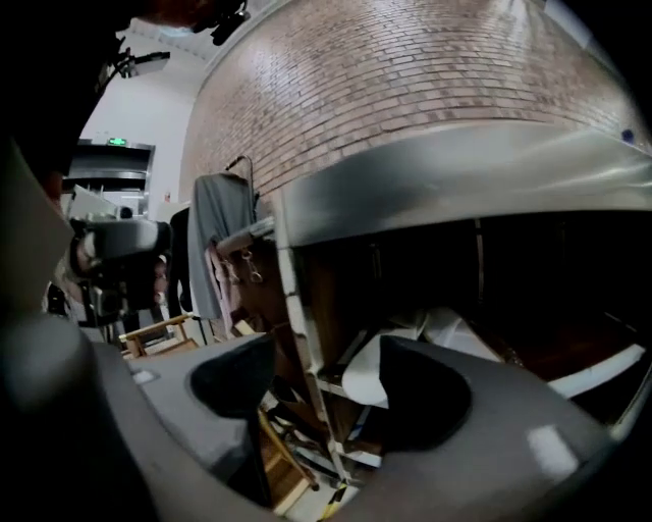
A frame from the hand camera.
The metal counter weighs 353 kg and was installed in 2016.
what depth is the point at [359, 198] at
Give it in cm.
It's roughly 13.2 centimetres from the lens.

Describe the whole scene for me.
A wide, distorted view looks up at a metal-edged counter with dark open space beneath it, in front of a brick-patterned wall. A cloth hangs at the counter's left end, and wooden items and other clutter sit lower down. Further back on the left are some dark equipment, a white wall and a lit green sign, while the gripper's two dark-tipped fingers fill the foreground.

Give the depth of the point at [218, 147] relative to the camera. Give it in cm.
It's roughly 111.2 centimetres from the lens.

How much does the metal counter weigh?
353 kg

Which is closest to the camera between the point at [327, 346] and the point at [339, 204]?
It's the point at [339, 204].

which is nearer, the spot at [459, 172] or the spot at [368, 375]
Going with the spot at [459, 172].

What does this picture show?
It shows a gripper's view of a cluttered area under a metal counter, with a brick-patterned wall behind it.

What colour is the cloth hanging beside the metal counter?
The hanging cloth is grey.

